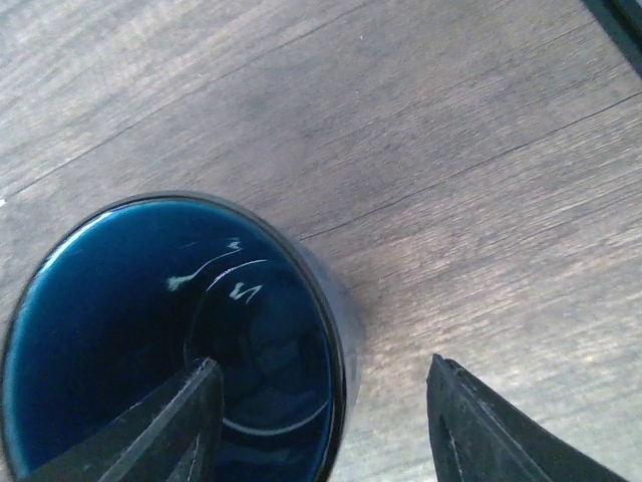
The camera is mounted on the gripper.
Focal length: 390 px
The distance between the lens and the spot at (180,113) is 200 mm.
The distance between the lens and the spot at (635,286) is 149 mm.
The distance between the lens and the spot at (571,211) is 157 mm.
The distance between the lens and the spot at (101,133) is 208 mm.
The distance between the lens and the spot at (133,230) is 107 mm.
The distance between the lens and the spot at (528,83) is 168 mm.
